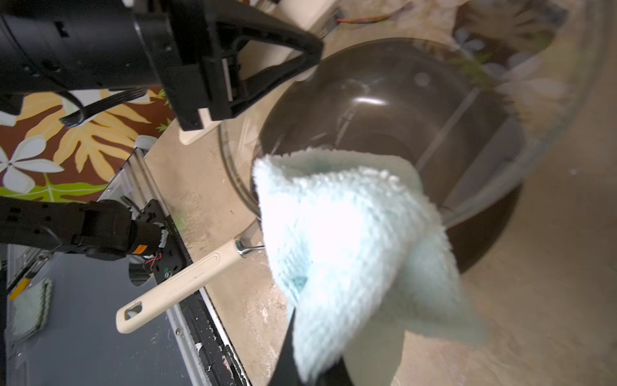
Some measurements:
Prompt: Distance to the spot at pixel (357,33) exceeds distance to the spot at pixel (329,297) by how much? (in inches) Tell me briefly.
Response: Depth-wise, the spot at pixel (357,33) exceeds the spot at pixel (329,297) by 14.6 in.

